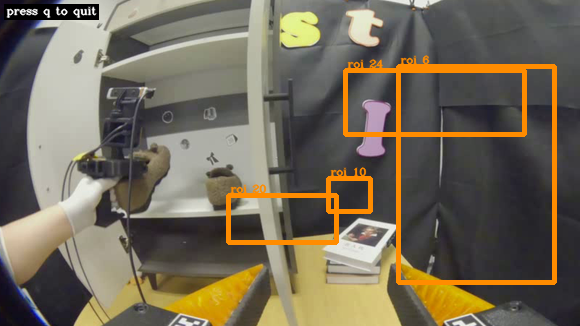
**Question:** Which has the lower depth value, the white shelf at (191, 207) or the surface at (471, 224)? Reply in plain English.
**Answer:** The white shelf at (191, 207) is in front.

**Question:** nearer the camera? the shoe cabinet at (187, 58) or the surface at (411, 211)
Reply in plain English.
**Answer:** I'd say the shoe cabinet at (187, 58).

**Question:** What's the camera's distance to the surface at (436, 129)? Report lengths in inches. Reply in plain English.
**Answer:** It's 36.6 inches away.

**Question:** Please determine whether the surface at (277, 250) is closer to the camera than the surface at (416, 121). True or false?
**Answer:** true

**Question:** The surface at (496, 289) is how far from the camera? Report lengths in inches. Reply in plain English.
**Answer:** I'd say 20.8 inches.

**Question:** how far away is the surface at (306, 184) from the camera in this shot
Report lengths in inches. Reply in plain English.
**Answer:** Roughly 41.1 inches from the viewpoint.

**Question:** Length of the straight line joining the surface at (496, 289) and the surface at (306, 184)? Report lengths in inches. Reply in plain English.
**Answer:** Around 41.9 inches.

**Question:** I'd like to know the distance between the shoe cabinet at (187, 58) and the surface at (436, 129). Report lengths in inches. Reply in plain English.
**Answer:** I'd say 42.1 inches.

